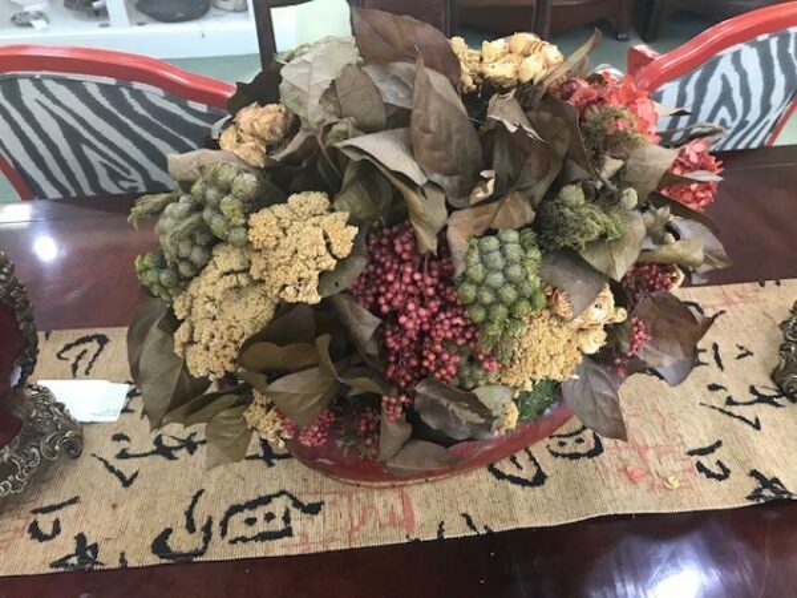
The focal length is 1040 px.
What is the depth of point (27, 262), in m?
1.36
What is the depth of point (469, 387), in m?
0.90
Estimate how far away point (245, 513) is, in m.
1.06
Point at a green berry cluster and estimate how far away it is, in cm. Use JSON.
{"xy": [195, 225], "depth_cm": 87.5}
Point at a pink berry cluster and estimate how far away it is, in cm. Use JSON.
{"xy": [416, 312], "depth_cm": 85.0}
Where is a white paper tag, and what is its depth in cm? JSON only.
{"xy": [89, 398], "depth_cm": 119.0}
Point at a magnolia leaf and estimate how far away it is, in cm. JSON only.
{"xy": [444, 137], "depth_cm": 87.3}
